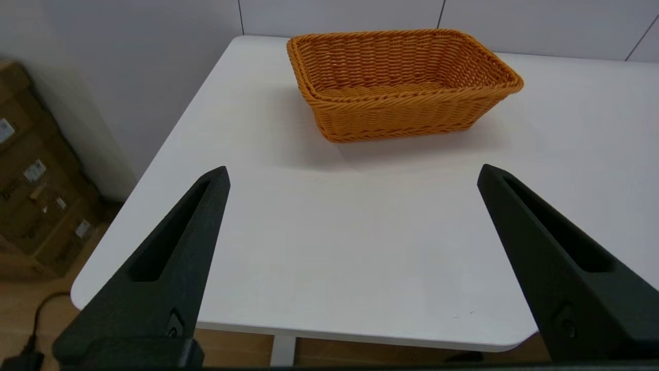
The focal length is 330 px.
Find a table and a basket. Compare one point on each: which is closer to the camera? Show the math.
Table: at (361, 231), depth ≈ 36.6 cm
Basket: at (403, 82), depth ≈ 58.3 cm
Comparison: 36.6 < 58.3
Answer: table
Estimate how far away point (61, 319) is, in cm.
101.7
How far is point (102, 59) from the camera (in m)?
0.79
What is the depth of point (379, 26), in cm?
68.2
